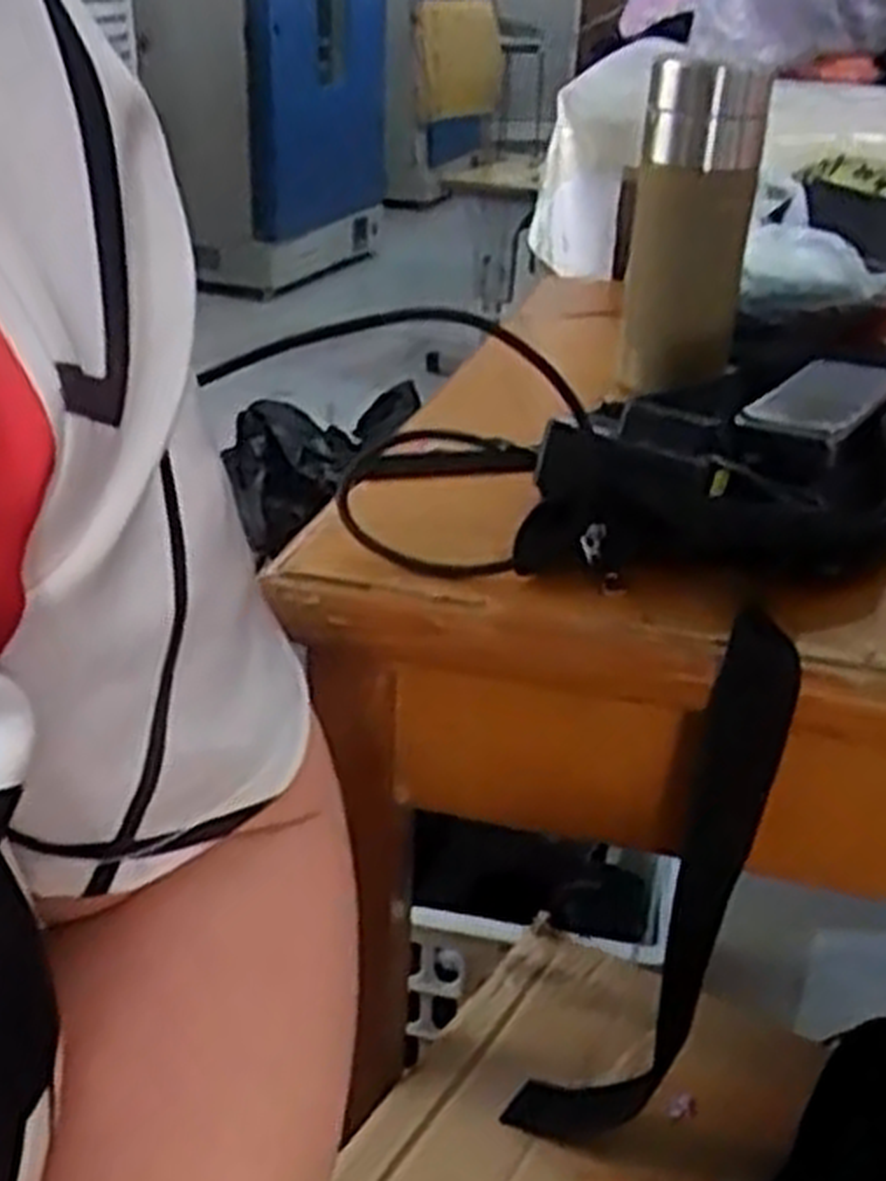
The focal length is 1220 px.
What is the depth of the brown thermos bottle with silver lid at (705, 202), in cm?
72.8
